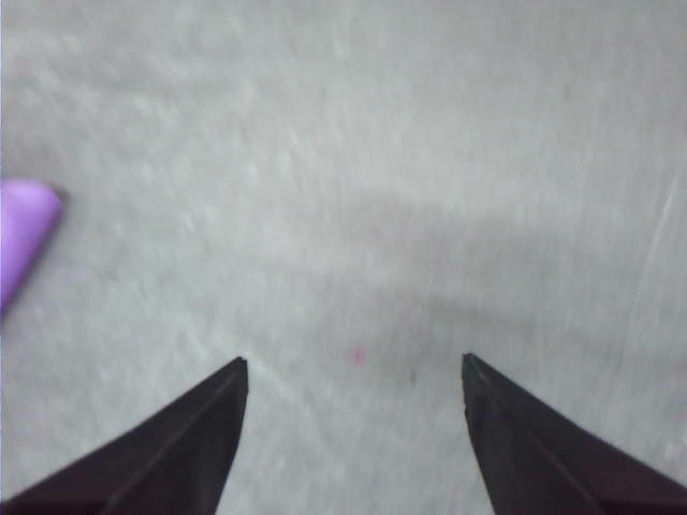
**Say how much deeper the point at (288, 53) sits than the point at (228, 361). [centimetres] Return JSON.**
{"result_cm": 10.0}

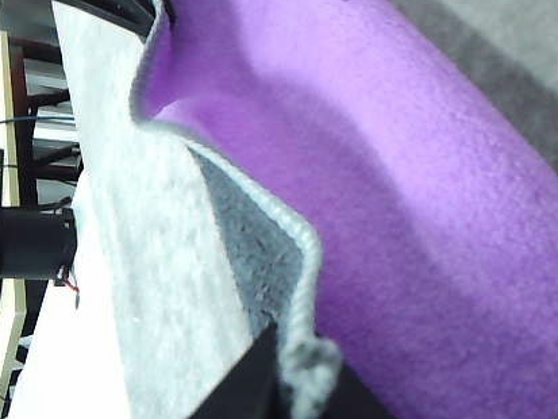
**Say how much deeper the point at (95, 7) sits than the point at (551, 354). [centimetres] Return JSON.**
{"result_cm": 13.8}

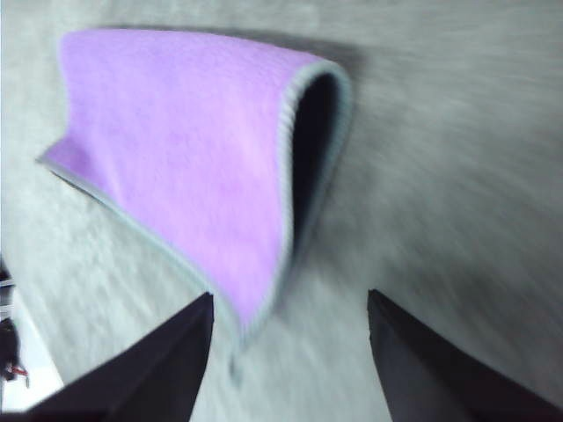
**Say how much deeper the point at (252, 32) sits than the point at (530, 304). [centimetres] Return JSON.**
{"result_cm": 7.5}

